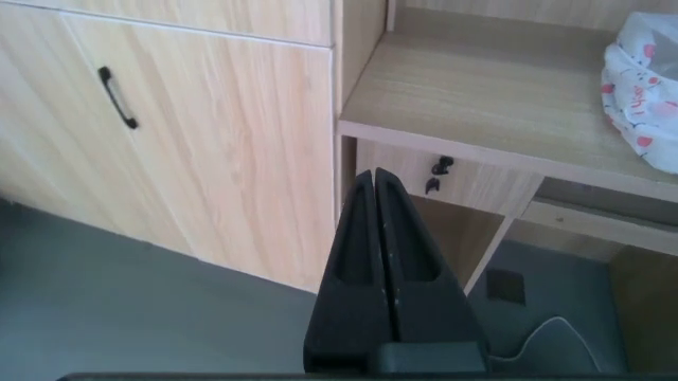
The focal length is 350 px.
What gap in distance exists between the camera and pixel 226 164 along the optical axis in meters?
0.64

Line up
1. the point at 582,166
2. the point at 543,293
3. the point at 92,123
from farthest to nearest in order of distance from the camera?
the point at 543,293
the point at 92,123
the point at 582,166

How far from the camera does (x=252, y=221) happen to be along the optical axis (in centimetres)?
76.4

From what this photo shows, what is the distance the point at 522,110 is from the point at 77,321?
116.1cm

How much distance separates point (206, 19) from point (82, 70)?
0.923 ft

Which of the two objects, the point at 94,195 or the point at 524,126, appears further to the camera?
the point at 94,195

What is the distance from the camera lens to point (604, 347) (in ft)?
3.12

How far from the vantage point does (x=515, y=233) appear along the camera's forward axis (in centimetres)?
112.3

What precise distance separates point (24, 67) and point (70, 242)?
667mm

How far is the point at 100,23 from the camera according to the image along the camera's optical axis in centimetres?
48.7

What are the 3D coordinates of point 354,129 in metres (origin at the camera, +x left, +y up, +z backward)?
(-0.010, 0.101, -0.513)

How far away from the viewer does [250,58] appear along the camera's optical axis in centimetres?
47.0

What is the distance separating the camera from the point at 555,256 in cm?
111.7

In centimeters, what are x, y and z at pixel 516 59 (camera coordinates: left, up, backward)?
(-30.6, 25.2, -63.3)

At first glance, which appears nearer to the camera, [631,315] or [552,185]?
[552,185]

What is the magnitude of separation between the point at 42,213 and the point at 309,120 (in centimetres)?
113.4

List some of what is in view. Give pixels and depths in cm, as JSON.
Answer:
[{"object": "small lock", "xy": [436, 169], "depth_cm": 52.7}, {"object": "shopping bag", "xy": [643, 90], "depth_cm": 46.1}, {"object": "cabinet", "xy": [212, 138], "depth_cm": 60.1}]

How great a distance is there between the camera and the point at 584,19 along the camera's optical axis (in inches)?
27.63
